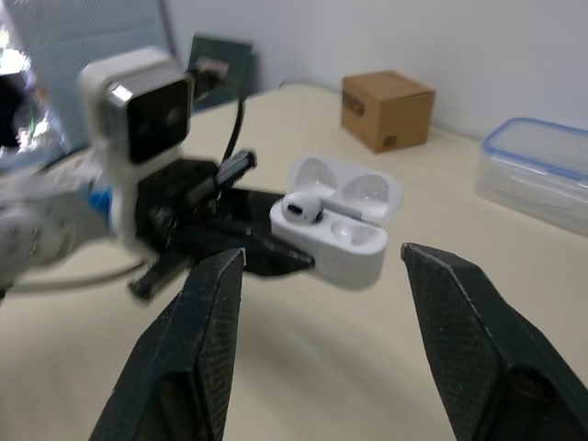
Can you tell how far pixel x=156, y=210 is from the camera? About 19.9 cm
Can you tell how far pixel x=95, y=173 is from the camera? About 23.9 cm
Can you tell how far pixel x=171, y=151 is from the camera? About 21.4 cm
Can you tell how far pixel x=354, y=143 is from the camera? About 65.1 cm
